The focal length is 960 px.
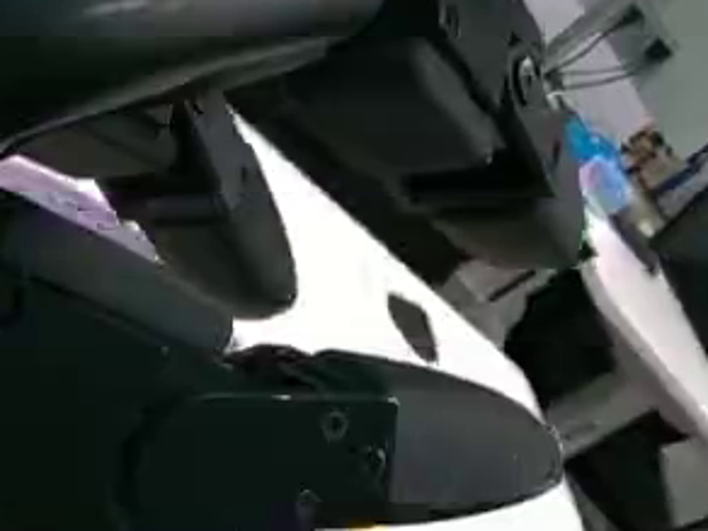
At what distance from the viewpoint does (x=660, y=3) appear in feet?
4.936

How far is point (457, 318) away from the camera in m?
0.803

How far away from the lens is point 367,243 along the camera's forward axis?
0.729 meters

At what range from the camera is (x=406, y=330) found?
682 millimetres

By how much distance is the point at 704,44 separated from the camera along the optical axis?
1.391 meters

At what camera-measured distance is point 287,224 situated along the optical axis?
2.029 feet

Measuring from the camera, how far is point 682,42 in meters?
1.431

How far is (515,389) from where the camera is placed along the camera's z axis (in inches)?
32.52

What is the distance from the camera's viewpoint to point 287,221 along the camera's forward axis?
61.8 cm
